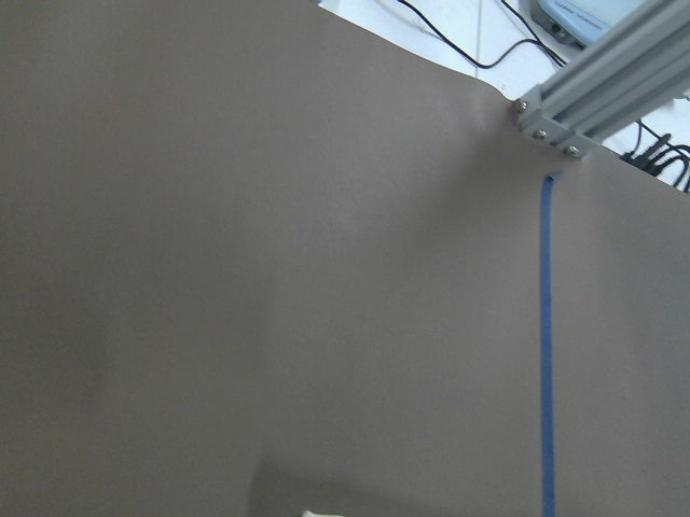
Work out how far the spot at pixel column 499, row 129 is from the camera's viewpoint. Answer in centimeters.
38.1cm.
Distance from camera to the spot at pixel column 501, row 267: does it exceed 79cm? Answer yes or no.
No
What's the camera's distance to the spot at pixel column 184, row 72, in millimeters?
That's 283mm.
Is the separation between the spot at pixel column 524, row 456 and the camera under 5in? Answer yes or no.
No
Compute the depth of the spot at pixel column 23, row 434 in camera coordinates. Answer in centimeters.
Somewhere near 19.8cm.
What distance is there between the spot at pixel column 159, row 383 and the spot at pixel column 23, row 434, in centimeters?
I'd say 5.4cm.
